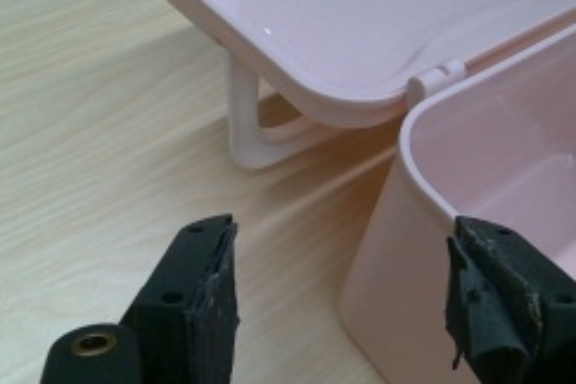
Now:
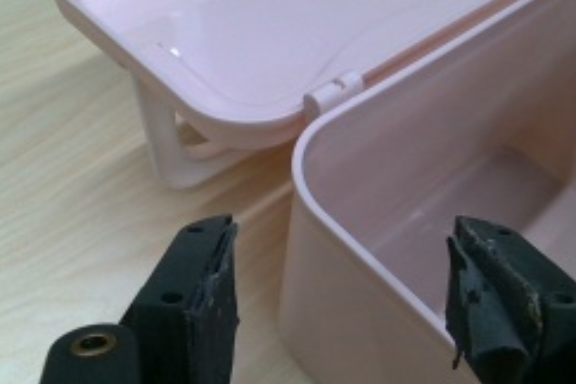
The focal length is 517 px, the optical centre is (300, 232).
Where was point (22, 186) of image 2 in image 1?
[94, 154]
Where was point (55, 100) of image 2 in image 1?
[127, 75]
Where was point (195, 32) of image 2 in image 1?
[285, 14]
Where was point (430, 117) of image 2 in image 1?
[511, 113]
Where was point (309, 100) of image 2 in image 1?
[414, 83]
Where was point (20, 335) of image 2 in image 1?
[89, 295]
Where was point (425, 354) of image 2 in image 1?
hidden
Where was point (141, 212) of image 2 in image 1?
[207, 188]
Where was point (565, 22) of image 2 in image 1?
out of view
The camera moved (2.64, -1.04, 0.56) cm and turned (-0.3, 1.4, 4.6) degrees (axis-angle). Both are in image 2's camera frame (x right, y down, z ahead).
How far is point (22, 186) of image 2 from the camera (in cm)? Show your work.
In image 1: (94, 154)
Lens distortion: small
With the camera's turn undone = (94, 154) rotated by (0.3, -1.4, -4.6) degrees = (73, 168)
Parallax in x = 73 − 22 = 51 px
Pixels from centre = 73 − 300 = -227 px
Depth = (focal length × move right − pixels from centre × move ahead) ÷ parallax = (517 × 2.64 − (-227) × 0.56) ÷ 51 = (1364.88 − (-127.12)) ÷ 51 = 1492 ÷ 51 = 29.3 cm
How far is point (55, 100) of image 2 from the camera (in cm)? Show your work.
In image 1: (127, 75)
Lens distortion: small
With the camera's turn undone = (127, 75) rotated by (0.3, -1.4, -4.6) degrees = (100, 86)
Parallax in x = 100 − 55 = 45 px
Pixels from centre = 100 − 300 = -200 px
Depth = (focal length × move right − pixels from centre × move ahead) ÷ parallax = (517 × 2.64 − (-200) × 0.56) ÷ 45 = (1364.88 − (-112)) ÷ 45 = 1476.88 ÷ 45 = 32.8 cm
